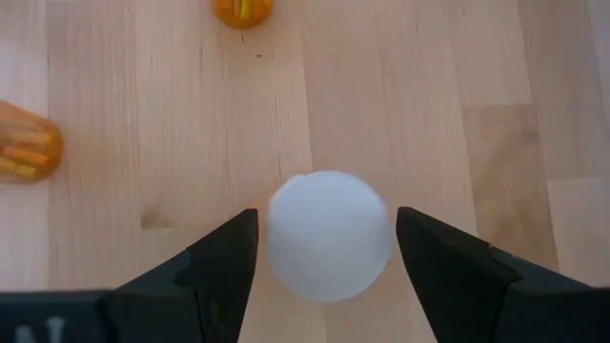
A person stands opposite the camera, facing it. Is 'reach left from the orange bottle @ (30,136)' the right advice for getting the white cap @ (329,237)? -> Yes
To centre the orange bottle @ (30,136) in a zoomed-in view, which direction should the image itself be dragged, right or left? -> Right
